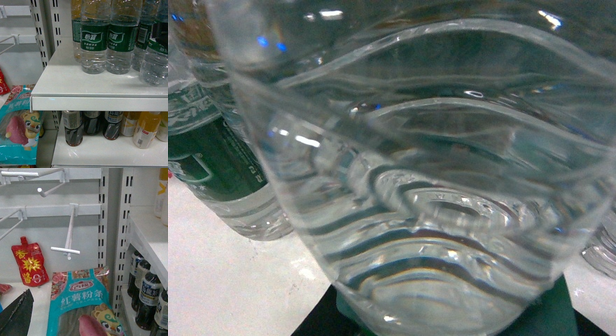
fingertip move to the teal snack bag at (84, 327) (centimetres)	left: 2.4, down: 29.6, forward: 21.9
